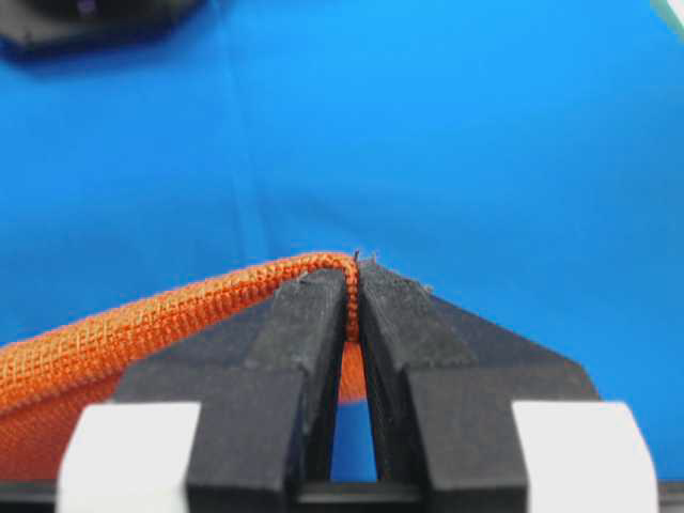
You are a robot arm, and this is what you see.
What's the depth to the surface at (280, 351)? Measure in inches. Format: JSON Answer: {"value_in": 3.4}
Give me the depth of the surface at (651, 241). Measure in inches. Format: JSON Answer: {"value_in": 11.9}
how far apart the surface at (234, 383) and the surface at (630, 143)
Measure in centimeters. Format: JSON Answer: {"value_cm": 30.9}
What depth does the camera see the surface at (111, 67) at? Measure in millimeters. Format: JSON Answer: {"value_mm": 395}
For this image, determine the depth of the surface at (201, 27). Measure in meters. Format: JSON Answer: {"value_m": 0.409}
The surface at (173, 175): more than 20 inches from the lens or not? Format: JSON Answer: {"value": false}
